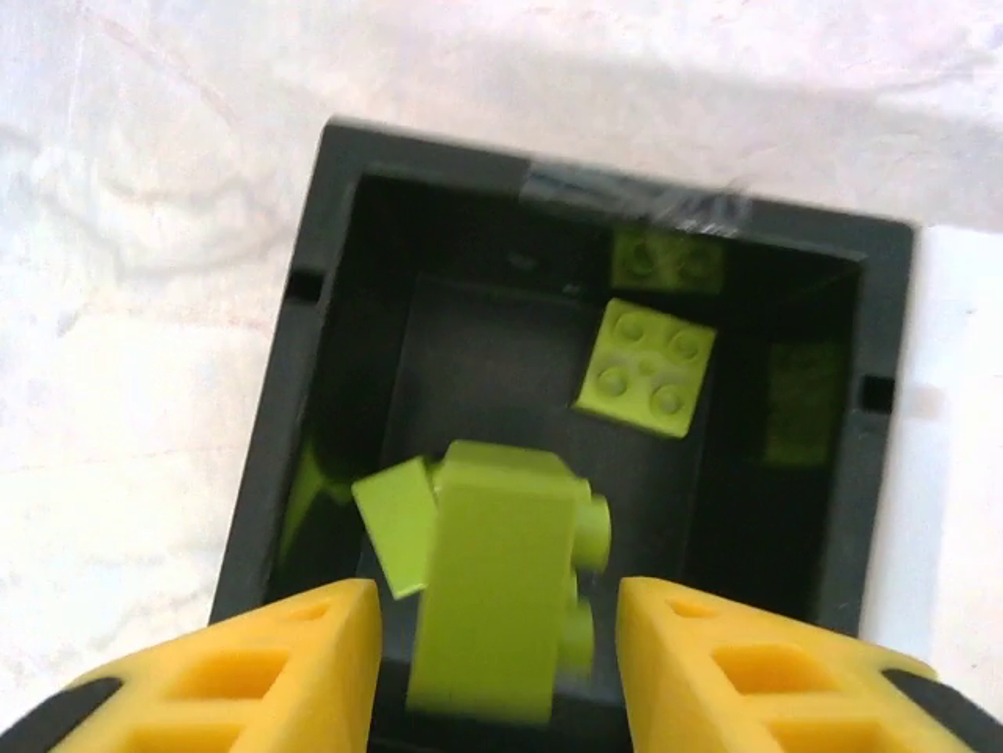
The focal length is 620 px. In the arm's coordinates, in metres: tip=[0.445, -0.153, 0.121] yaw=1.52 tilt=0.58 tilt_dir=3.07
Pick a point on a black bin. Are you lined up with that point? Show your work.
Black bin: pixel (300, 457)
Where the gripper would land: (497, 611)
Error right in the image ≈ -0.038 m
Error up in the image ≈ 0.023 m
Image right, in the arm's axes = (cos(yaw), sin(yaw)) = (cos(1.52), sin(1.52)) = (0.051, 0.999)
Image up, in the arm's axes = (-sin(yaw), cos(yaw)) = (-0.999, 0.051)
Move = error right · image right + error up · image up = -0.038 · (0.051, 0.999) + 0.023 · (-0.999, 0.051) = (-0.025, -0.037) m
Goal = tip + move = (0.445, -0.153) + (-0.025, -0.037) = (0.420, -0.190) m
Distance to move = √((-0.025)² + (-0.037)²) = 0.045 m
Lined up (within 0.02 m)? 0.045 ≥ 0.02, so no
